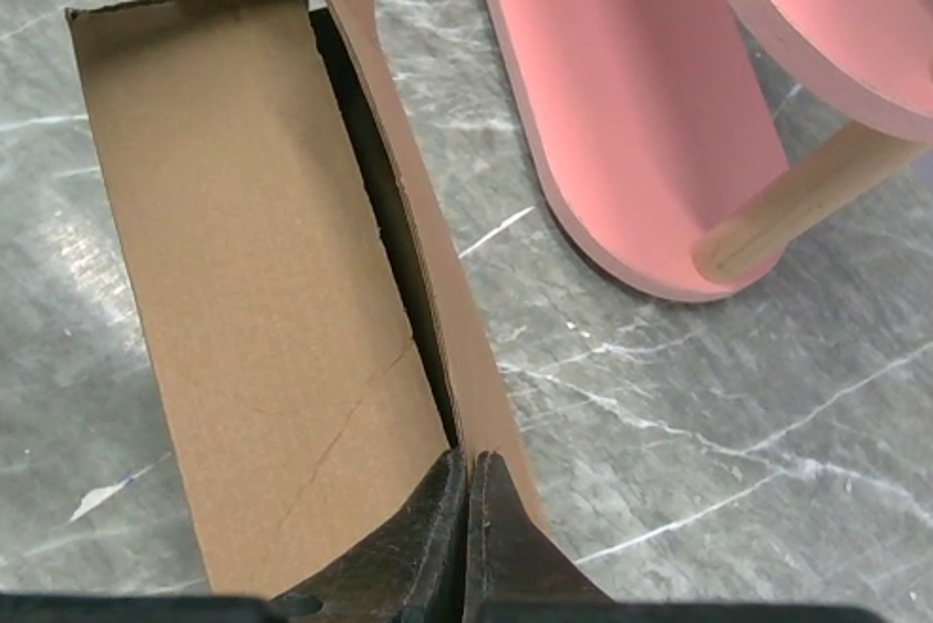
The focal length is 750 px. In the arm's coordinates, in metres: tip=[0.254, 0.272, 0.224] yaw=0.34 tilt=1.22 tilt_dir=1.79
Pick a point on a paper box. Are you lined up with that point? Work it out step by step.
Paper box: pixel (239, 307)
Going straight down, the gripper lands at: (338, 559)
Gap right in the picture ≈ -0.050 m
Gap up in the picture ≈ 0.043 m
Picture right, in the arm's axes = (cos(yaw), sin(yaw)) = (cos(0.34), sin(0.34)) = (0.943, 0.333)
Picture up, in the arm's axes = (-sin(yaw), cos(yaw)) = (-0.333, 0.943)
Move = gap right * picture right + gap up * picture up = -0.050 * (0.943, 0.333) + 0.043 * (-0.333, 0.943) = (-0.061, 0.024) m
Target = tip + move = (0.254, 0.272) + (-0.061, 0.024) = (0.193, 0.296) m
Distance to move = sqrt((-0.061)^2 + 0.024^2) = 0.066 m
Lined up (within 0.02 m)? 0.066 >= 0.02, so no
